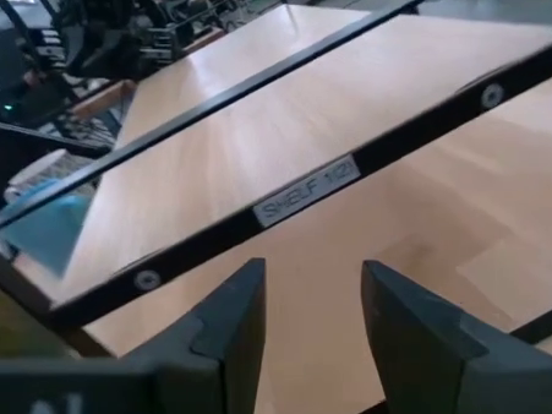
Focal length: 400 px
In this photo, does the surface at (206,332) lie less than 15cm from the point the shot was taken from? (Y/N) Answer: Y.
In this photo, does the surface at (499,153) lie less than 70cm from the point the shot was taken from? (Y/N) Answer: Y.
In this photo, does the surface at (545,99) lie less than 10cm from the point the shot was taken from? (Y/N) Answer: N.
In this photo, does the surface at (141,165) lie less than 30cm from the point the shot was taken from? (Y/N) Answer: Y.
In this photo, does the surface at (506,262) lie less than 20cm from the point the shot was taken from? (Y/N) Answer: N.
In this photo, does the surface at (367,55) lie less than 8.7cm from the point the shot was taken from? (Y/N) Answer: N.
